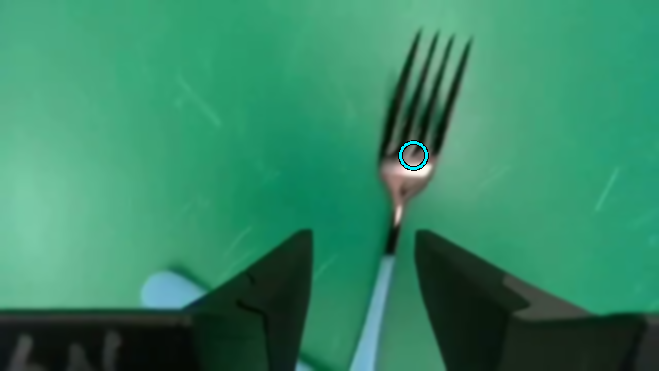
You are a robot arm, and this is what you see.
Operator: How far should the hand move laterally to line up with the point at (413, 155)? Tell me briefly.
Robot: About 1.8 cm right, I think.
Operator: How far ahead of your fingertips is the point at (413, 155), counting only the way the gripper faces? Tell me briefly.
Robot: It's 2.6 cm.
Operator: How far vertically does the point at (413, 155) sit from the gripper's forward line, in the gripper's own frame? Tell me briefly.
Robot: Jog 2.3 cm up.
